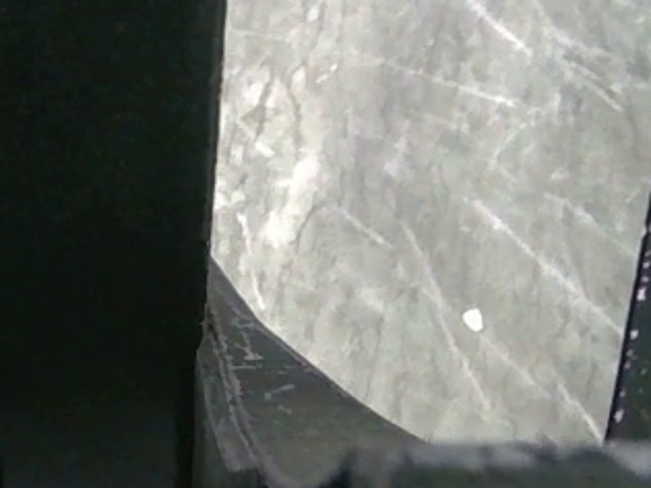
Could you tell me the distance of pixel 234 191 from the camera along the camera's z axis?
431 millimetres

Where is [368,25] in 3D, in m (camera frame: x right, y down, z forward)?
(0.022, -0.115, 0.476)

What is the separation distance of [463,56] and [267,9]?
0.351 ft

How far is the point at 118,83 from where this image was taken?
73 mm

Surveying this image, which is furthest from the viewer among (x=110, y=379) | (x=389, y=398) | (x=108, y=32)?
(x=389, y=398)

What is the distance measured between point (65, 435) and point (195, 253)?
0.026 m

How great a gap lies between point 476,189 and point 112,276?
39.4 centimetres

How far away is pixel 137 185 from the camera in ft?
0.264

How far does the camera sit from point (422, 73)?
0.478m

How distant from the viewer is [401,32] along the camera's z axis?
481 millimetres

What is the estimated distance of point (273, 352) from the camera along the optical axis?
10.0cm

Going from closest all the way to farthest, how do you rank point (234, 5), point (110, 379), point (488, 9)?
point (110, 379)
point (234, 5)
point (488, 9)

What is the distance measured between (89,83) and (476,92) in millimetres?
428

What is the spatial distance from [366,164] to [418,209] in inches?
1.31

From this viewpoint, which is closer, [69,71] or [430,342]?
[69,71]

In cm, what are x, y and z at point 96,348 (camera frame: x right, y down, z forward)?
(-2.4, 1.1, 9.1)

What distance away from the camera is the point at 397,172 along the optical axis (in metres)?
0.458

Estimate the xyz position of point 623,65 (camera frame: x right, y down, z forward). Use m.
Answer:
(0.157, -0.098, 0.515)

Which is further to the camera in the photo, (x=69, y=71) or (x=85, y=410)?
(x=85, y=410)

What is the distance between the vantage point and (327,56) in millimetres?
464

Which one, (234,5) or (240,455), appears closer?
(240,455)

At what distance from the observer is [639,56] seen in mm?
519
